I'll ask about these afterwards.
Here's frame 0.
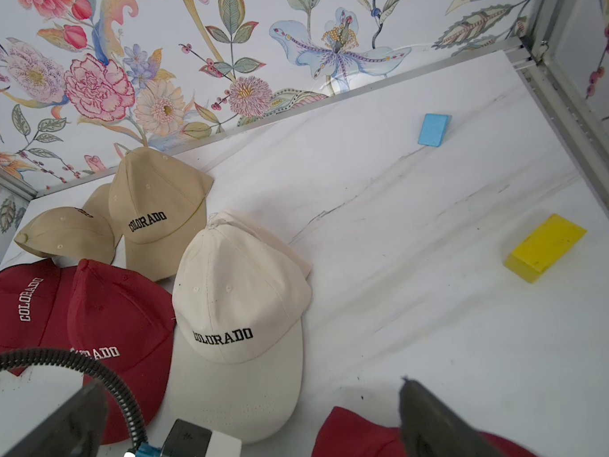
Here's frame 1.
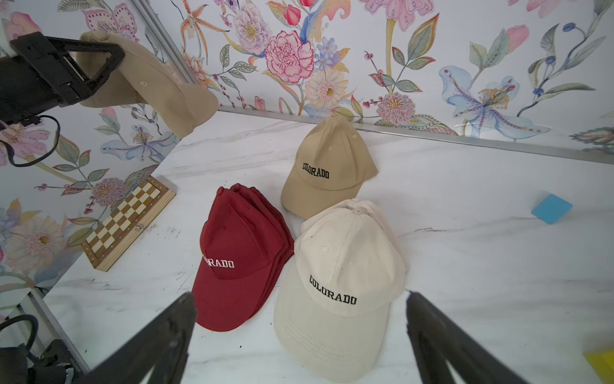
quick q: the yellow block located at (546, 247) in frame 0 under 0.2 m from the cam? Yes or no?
no
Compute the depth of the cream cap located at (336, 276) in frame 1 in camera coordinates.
Estimated at 0.313 m.
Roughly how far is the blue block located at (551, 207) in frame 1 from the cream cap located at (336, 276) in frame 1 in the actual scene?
It's about 0.382 m.
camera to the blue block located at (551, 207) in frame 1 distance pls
About 0.359 m.
